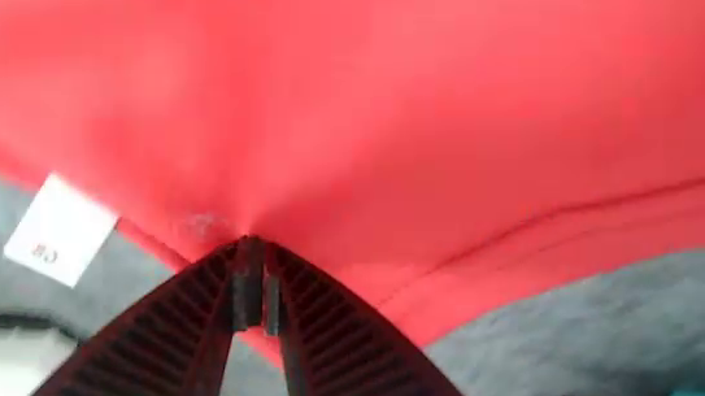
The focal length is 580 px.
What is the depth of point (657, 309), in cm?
13.9
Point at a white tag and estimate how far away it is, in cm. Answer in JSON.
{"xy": [60, 234], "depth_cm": 15.5}
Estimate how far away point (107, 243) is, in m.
0.164
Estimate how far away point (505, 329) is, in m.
0.154
